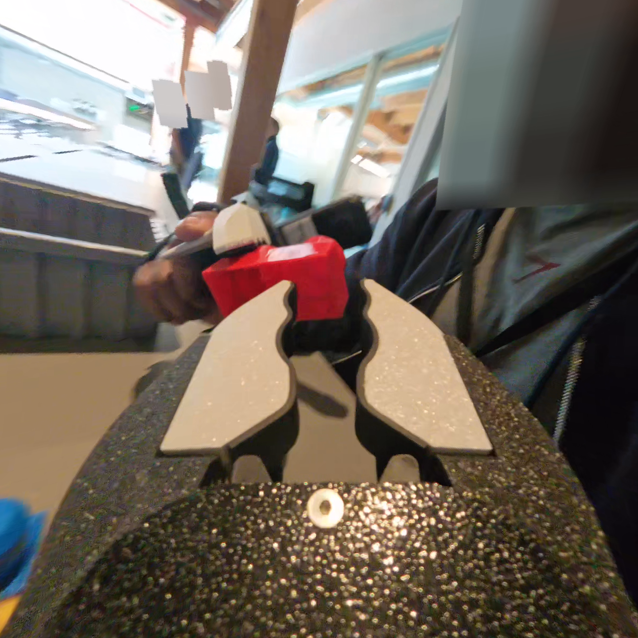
the beige table at 54,414 range from camera - 223 millimeters
depth to the red mega block at 281,274 - 133 millimeters
sensor-to-blue block at 1,539 distance - 112 millimeters
the red mega block at 281,274 to the surface at 337,367 straight line - 305 millimeters
camera depth of the surface at 103,207 - 452 millimeters
the surface at 337,367 camera range - 422 millimeters
